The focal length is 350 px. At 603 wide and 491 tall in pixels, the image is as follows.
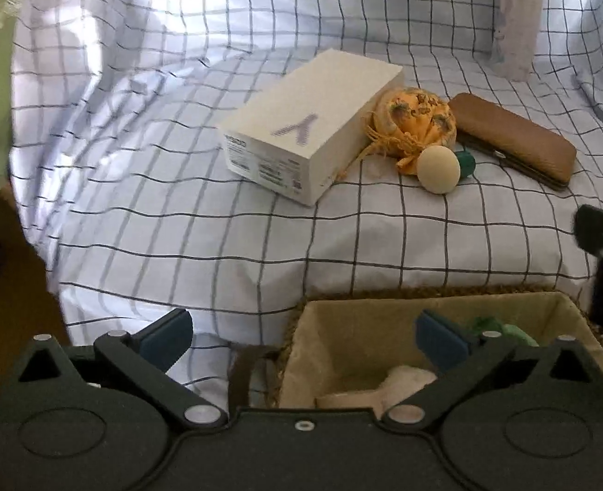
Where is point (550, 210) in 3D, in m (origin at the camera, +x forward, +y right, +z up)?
(0.237, 0.210, 0.028)

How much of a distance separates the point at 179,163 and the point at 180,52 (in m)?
0.239

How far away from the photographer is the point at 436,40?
1.402 ft

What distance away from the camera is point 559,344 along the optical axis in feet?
0.240

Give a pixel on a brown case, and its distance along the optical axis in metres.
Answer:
(516, 138), 0.274 metres

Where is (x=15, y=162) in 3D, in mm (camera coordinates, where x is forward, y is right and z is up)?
(253, -290, 80)

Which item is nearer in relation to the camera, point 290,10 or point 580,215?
point 580,215

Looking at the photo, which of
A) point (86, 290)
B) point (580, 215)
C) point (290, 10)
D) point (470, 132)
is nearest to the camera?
point (580, 215)

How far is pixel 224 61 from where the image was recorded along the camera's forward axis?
0.433 m

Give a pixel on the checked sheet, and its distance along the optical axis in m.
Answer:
[164, 189], 0.301 m

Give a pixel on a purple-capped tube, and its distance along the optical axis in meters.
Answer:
(516, 17), 0.311 meters

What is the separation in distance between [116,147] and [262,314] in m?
0.257

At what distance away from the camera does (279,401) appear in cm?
18.5

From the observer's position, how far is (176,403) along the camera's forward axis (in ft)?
0.205

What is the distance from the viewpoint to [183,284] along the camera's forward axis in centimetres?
25.1

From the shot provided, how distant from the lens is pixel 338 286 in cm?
24.3

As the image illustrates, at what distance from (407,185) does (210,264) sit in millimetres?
170

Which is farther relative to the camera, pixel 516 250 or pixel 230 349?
pixel 230 349

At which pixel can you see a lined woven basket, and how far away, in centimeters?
[363, 324], 24.6 centimeters

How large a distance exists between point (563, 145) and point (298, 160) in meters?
0.271

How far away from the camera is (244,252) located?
25.4cm

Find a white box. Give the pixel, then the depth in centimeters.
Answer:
(308,133), 24.5 centimeters
